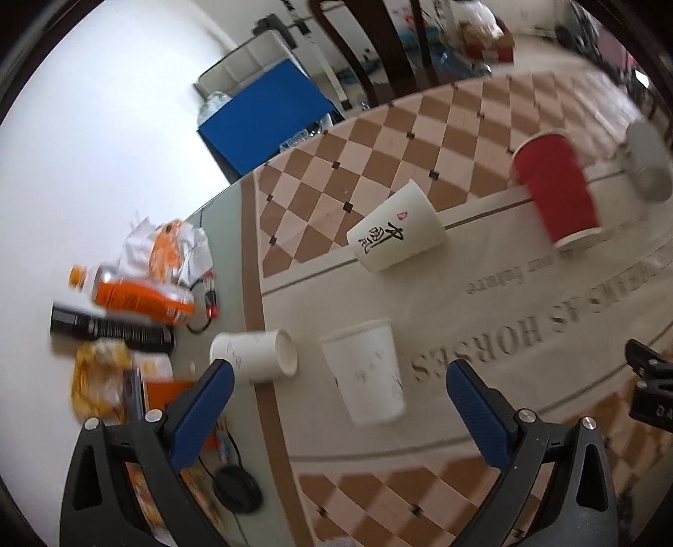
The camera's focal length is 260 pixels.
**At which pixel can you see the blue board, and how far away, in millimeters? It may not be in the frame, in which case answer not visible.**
(265, 122), 787 mm

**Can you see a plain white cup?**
yep

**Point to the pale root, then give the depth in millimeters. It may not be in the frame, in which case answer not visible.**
not visible

